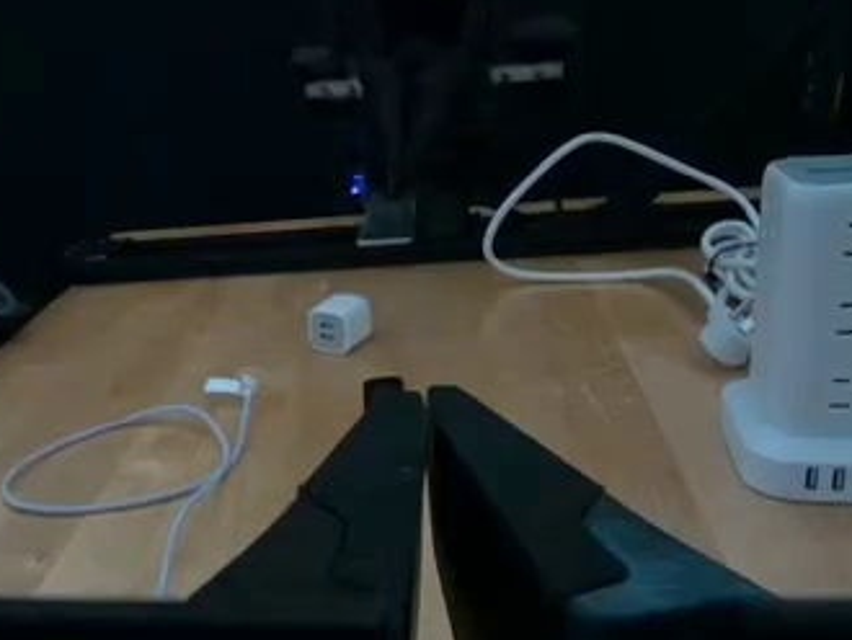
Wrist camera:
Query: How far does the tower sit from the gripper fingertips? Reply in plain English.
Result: About 34 cm from the tower.
